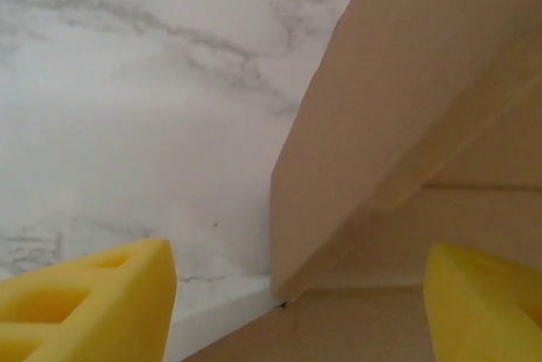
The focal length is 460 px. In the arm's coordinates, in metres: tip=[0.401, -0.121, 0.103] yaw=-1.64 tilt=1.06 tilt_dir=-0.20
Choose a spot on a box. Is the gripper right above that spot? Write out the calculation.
Box: at (485, 110)
Going straight down, the gripper lands at: (248, 318)
Error right in the picture ≈ 0.017 m
Error up in the picture ≈ 0.013 m
Picture right, in the arm's axes = (cos(yaw), sin(yaw)) = (cos(-1.64), sin(-1.64)) = (-0.069, -0.998)
Picture up, in the arm's axes = (-sin(yaw), cos(yaw)) = (0.998, -0.069)
Move = error right · picture right + error up · picture up = 0.017 · (-0.069, -0.998) + 0.013 · (0.998, -0.069) = (0.012, -0.018) m
Target = tip + move = (0.401, -0.121) + (0.012, -0.018) = (0.413, -0.139) m
Length of the move = √(0.012² + (-0.018)²) = 0.022 m
Lined up (within 0.02 m)? 0.022 ≥ 0.02, so no
